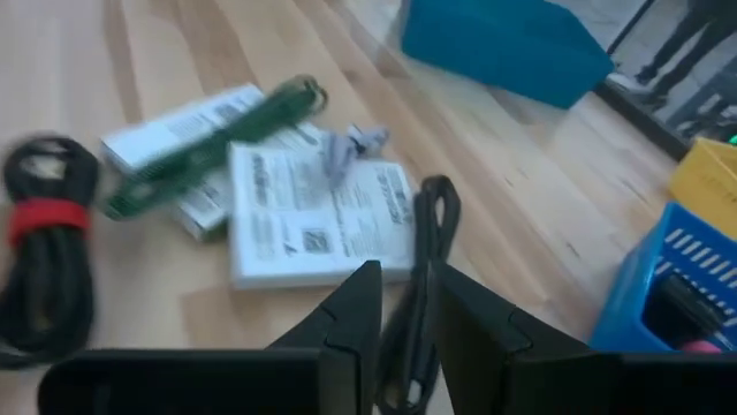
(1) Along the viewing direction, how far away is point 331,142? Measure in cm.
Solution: approximately 23.4 cm
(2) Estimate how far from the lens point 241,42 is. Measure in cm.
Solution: approximately 34.9 cm
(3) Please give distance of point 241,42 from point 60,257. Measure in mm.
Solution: approximately 262 mm
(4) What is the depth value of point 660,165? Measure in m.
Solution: approximately 0.448 m
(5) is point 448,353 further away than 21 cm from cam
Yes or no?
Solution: no
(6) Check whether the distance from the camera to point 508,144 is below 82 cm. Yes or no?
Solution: yes
